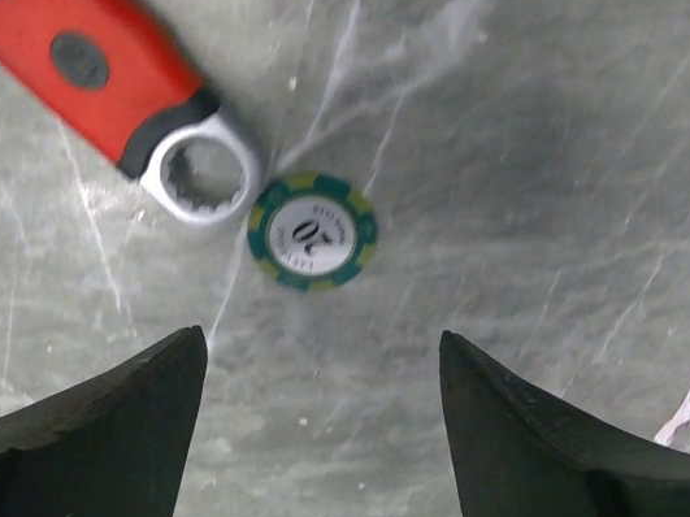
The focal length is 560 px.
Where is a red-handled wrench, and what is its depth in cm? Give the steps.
Location: (51, 13)
Edge pixels: (51, 108), (144, 9)
Span in the image = √((144 − 51)² + (108 − 9)²) = 136 px
Real span ≈ 3.4 cm
Distance from the camera = focal length × real span ÷ span in the image = 560 × 3.4 ÷ 136 = 14.0 cm
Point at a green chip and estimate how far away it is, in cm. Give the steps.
Location: (311, 216)
Edge pixels: (248, 231), (377, 231)
Span in the image = 377 − 248 = 129 px
Real span ≈ 4.0 cm
Distance from the camera = focal length × real span ÷ span in the image = 560 × 4.0 ÷ 129 = 17.4 cm
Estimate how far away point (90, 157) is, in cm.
16.2
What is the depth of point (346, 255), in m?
0.180
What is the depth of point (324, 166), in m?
0.165
